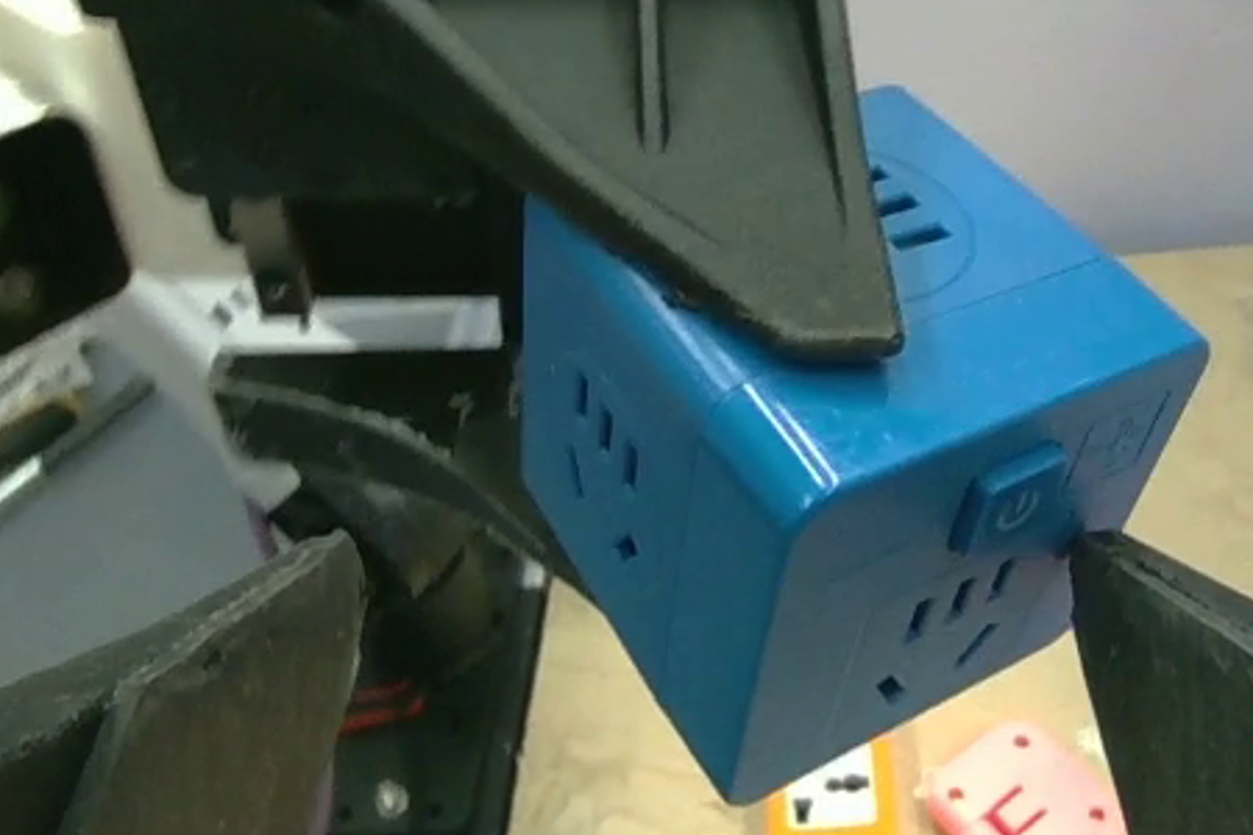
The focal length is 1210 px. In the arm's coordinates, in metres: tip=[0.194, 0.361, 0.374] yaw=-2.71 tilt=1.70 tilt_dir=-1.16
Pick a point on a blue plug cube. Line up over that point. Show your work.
Blue plug cube: at (820, 519)
Going straight down, the gripper lands at: (717, 528)
Gap right in the picture ≈ 0.014 m
Gap up in the picture ≈ -0.023 m
Picture right, in the arm's axes = (cos(yaw), sin(yaw)) = (cos(-2.71), sin(-2.71)) = (-0.908, -0.418)
Picture up, in the arm's axes = (-sin(yaw), cos(yaw)) = (0.418, -0.908)
Move = gap right × picture right + gap up × picture up = 0.014 × (-0.908, -0.418) + (-0.023) × (0.418, -0.908) = (-0.022, 0.015) m
New position = tip + move = (0.194, 0.361) + (-0.022, 0.015) = (0.172, 0.376) m
Length of the move = √((-0.022)² + 0.015²) = 0.027 m
Lined up before the move (within 0.02 m)? 0.027 ≥ 0.02, so no
